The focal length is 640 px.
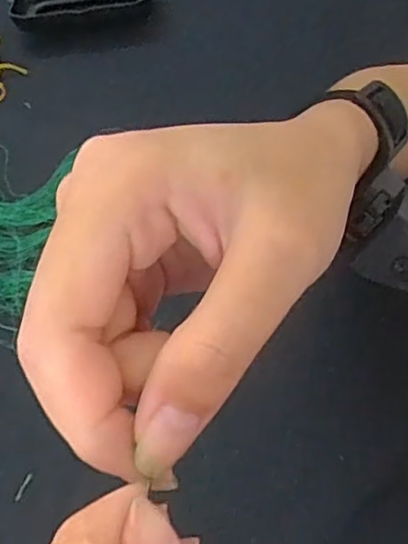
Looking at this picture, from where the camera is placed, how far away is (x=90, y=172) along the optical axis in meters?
0.14

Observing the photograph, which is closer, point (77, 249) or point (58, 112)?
point (77, 249)

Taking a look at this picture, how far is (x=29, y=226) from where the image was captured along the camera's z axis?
1.379 ft

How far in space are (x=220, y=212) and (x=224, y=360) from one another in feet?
0.12

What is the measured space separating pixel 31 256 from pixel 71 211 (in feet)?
0.92

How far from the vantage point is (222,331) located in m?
0.14

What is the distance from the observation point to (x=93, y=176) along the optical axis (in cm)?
14.2

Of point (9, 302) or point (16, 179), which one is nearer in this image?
point (9, 302)

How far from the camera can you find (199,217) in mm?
151

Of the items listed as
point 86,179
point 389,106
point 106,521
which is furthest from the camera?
point 389,106

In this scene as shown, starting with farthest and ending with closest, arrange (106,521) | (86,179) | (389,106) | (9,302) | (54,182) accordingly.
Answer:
(54,182), (9,302), (389,106), (86,179), (106,521)

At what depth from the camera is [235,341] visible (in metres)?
0.14

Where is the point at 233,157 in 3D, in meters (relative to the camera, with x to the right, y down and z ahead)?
(0.007, -0.028, 0.153)

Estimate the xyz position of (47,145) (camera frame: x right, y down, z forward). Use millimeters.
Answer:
(-111, -90, 453)

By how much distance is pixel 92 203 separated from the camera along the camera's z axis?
138mm

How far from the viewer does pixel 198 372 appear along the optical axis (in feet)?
0.44

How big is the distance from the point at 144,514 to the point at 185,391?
0.03 meters

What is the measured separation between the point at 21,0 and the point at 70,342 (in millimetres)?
446

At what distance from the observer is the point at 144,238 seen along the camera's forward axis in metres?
0.14

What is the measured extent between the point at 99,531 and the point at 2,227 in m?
0.33

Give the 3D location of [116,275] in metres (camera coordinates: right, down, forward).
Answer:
(-0.019, 0.001, 0.139)
